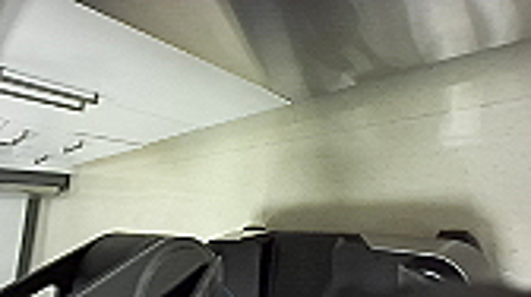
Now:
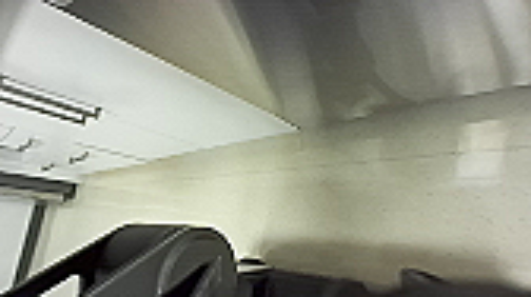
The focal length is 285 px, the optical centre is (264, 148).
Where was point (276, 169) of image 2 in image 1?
[271, 142]
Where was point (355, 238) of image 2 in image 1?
[349, 198]
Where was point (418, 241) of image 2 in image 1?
[406, 195]
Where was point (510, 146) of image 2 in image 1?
[484, 103]
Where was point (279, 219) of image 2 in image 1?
[278, 188]
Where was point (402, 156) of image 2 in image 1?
[389, 120]
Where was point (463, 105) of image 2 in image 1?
[441, 69]
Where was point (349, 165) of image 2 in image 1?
[340, 133]
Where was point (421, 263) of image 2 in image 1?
[409, 214]
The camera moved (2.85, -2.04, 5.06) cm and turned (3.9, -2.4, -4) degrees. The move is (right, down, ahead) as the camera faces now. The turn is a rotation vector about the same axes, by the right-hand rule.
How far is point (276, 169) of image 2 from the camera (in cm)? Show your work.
Same point in image 1: (271, 142)
Lens distortion: small
Without the rotation = (271, 142) rotated by (-3.9, 2.4, 4) degrees = (283, 162)
Shift in x = 283 - 276 = 7 px, too small to triangulate
Estimated depth ~ 103.8 cm
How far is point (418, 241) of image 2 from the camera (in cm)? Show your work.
Same point in image 1: (406, 195)
Lens distortion: small
Without the rotation = (406, 195) rotated by (-3.9, 2.4, 4) degrees = (419, 227)
Shift in y = 227 - 241 = -14 px
Pixels from centre = 227 - 148 = 79 px
Depth = (focal length * move down - pixels from centre * move ahead) / shift = (285 * (-2.04) - 79 * 5.06) / (-14) = (-581.4 - 399.74) / (-14) = -981.14 / (-14) = 70.1 cm
